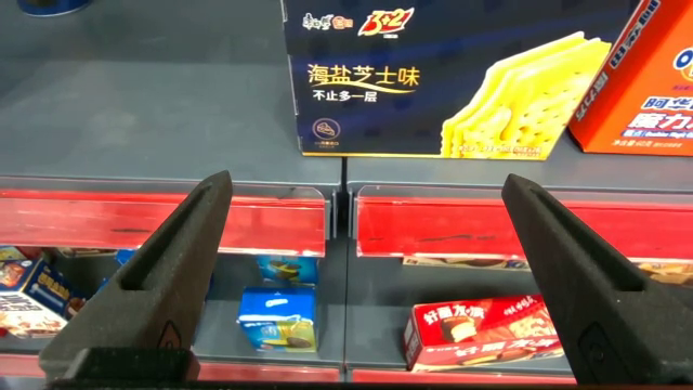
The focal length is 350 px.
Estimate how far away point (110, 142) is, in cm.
24.1
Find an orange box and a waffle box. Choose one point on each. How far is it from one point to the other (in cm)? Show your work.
Orange box: pixel (631, 119), depth: about 20.5 cm
Waffle box: pixel (444, 79), depth: about 18.5 cm
Difference in the image plane: about 11.8 cm
Depth difference = 20.5 - 18.5 = 2.0 cm
Distance = sqrt(difference in the image plane^2 + depth difference^2) = sqrt(11.8^2 + 2.0^2) = 12.0 cm
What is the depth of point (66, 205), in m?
0.220
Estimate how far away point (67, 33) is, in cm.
32.8
